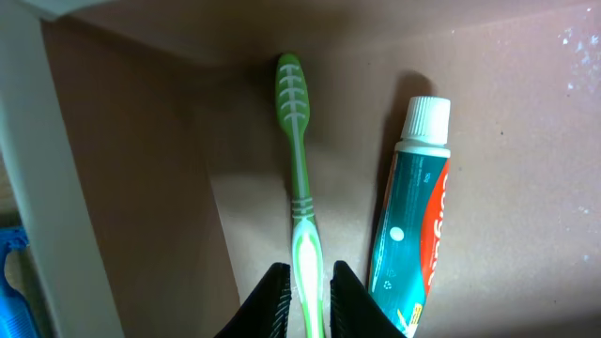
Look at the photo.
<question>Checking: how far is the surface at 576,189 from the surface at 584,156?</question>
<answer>1.6 centimetres</answer>
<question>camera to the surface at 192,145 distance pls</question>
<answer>12.3 centimetres</answer>
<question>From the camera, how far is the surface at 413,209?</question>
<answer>11.8 centimetres</answer>
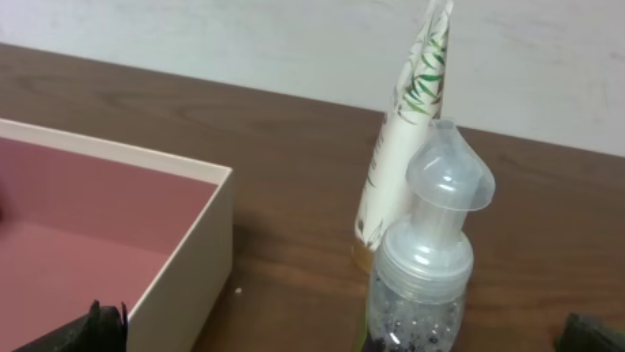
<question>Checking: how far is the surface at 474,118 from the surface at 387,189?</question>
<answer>32.3 centimetres</answer>
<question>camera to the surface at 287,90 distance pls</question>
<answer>59.7 centimetres</answer>
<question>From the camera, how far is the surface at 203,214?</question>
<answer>23.9 centimetres</answer>
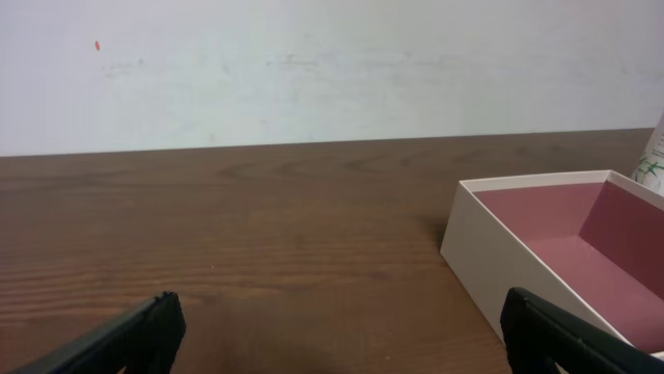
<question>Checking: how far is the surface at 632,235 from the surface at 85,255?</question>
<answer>56.4 centimetres</answer>
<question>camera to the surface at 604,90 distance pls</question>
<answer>66.8 centimetres</answer>
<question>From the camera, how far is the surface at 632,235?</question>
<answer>34.0 centimetres</answer>
